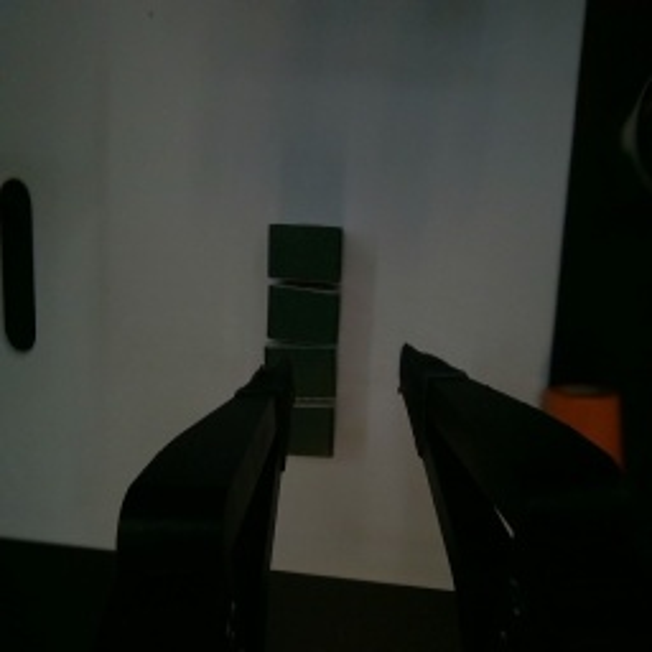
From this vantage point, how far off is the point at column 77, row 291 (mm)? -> Roughly 273 mm.
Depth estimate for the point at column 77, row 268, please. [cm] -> Roughly 27.1 cm.
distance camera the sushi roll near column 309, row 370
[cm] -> Roughly 23.9 cm.
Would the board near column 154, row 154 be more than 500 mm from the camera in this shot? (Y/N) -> N.
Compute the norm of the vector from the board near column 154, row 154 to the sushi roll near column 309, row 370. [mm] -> Roughly 148 mm.
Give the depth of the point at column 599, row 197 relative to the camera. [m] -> Roughly 0.238 m.
